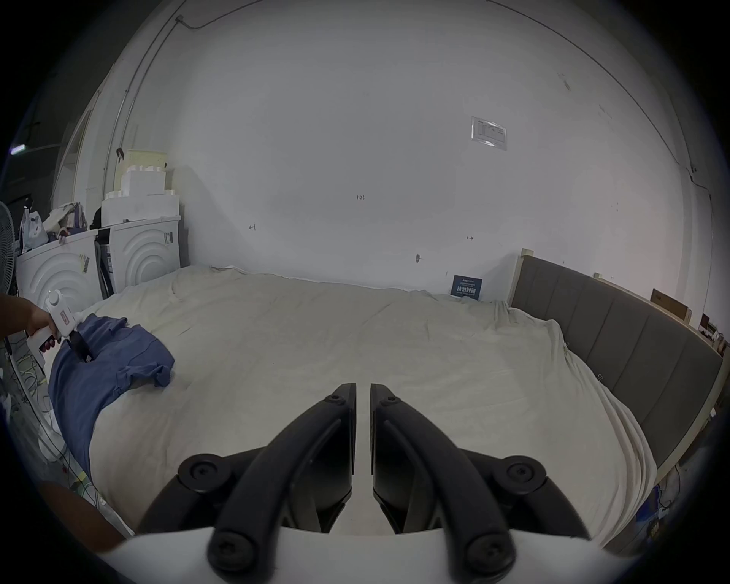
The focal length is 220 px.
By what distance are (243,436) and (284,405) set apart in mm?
100

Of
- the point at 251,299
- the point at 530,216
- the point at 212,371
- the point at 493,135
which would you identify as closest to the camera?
the point at 212,371

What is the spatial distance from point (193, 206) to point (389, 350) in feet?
5.26

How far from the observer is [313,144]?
0.98 metres

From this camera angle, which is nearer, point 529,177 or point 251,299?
point 251,299

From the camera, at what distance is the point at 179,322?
51.9cm

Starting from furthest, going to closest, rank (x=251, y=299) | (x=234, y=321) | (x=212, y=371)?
1. (x=251, y=299)
2. (x=234, y=321)
3. (x=212, y=371)

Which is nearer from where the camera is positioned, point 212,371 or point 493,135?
point 212,371

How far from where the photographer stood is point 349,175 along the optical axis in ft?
3.34

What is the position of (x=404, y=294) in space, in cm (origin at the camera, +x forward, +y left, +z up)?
(102.0, -18.9, -1.3)

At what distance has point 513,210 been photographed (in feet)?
3.18

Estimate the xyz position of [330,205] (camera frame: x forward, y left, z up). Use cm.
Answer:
(107.7, 18.4, 45.7)

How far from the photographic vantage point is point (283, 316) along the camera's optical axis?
0.68m

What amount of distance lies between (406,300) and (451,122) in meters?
0.99

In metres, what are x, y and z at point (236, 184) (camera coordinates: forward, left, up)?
(1.075, 0.799, 0.666)

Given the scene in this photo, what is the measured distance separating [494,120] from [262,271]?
162.4 centimetres

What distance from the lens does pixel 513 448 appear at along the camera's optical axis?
0.27 m

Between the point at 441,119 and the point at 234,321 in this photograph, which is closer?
the point at 234,321

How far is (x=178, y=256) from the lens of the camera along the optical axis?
1.11 meters

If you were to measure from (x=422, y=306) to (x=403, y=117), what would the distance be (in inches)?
38.87

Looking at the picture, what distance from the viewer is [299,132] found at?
3.143 ft

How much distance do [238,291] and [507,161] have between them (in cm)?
151.9

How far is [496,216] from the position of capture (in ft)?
3.26
